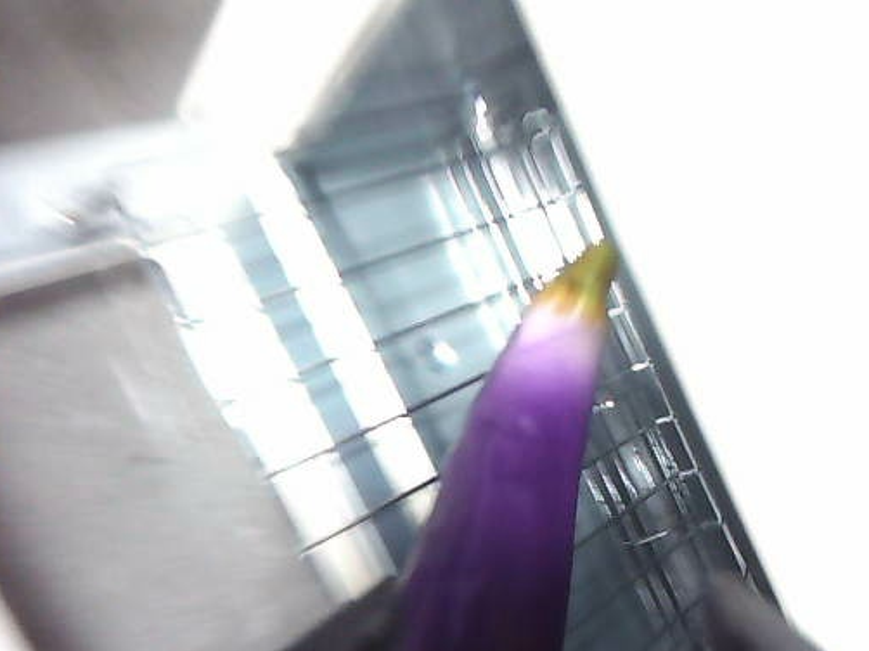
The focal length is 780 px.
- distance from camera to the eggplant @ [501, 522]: 5 inches
